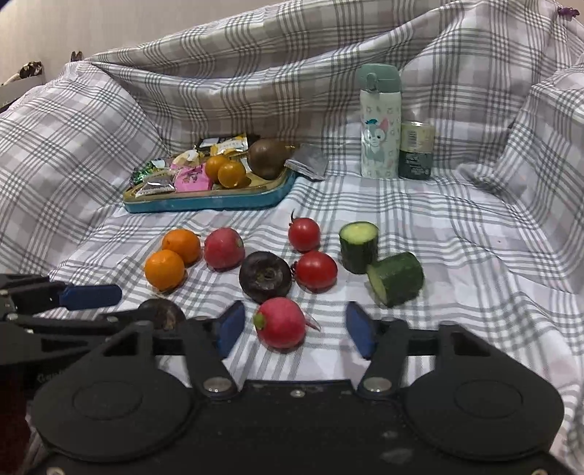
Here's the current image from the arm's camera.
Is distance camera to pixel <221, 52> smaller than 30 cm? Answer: Nope
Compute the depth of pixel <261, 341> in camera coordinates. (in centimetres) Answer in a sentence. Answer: Looking through the camera, pixel <261, 341> is about 20.0 cm away.
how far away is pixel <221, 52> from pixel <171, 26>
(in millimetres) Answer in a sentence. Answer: The estimated distance from pixel <221, 52> to pixel <171, 26> is 161 mm.
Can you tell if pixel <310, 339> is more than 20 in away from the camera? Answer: Nope
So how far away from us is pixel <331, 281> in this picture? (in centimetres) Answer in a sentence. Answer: Pixel <331, 281> sits 23.3 cm from the camera.
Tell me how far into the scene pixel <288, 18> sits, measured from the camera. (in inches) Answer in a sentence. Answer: In camera coordinates, pixel <288, 18> has a depth of 13.7 in.
